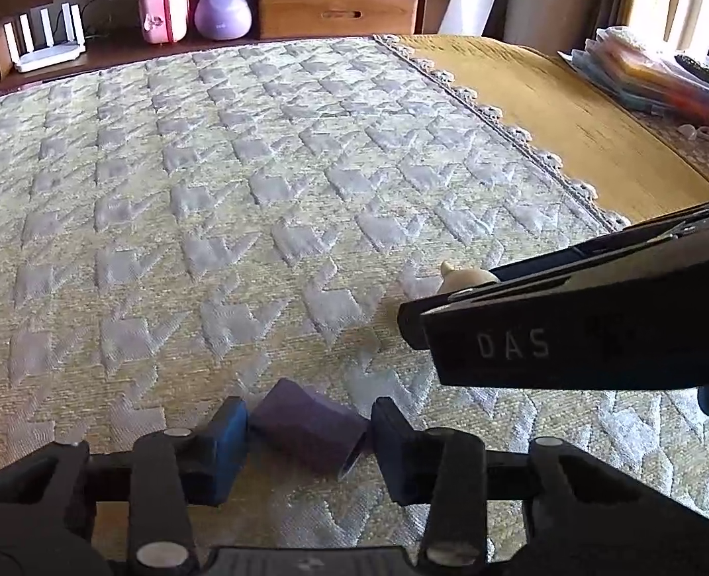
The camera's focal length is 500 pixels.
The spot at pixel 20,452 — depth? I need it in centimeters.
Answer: 14.2
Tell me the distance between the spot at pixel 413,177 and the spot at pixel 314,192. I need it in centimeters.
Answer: 6.0
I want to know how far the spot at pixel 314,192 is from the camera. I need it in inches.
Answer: 10.3
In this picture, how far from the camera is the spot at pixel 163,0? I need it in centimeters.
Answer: 119.2
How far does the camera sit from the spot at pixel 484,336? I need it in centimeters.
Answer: 10.6
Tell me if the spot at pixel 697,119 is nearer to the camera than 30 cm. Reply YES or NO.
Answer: NO
